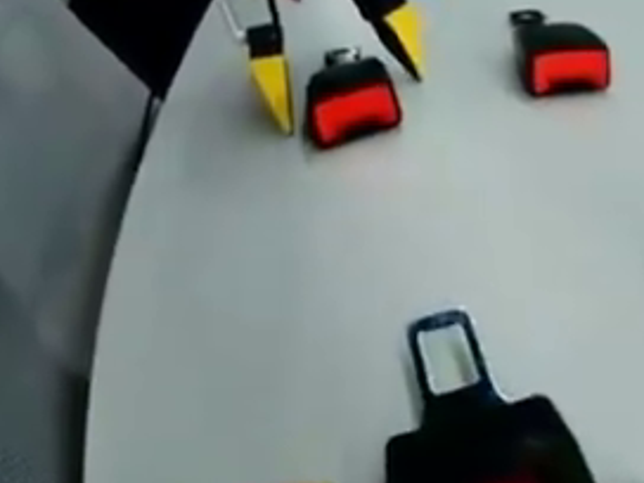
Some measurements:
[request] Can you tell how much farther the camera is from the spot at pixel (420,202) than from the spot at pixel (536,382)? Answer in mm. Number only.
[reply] 80
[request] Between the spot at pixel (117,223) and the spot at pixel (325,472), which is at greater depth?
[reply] spot at pixel (117,223)
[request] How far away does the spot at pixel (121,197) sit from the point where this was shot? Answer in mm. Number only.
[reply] 359
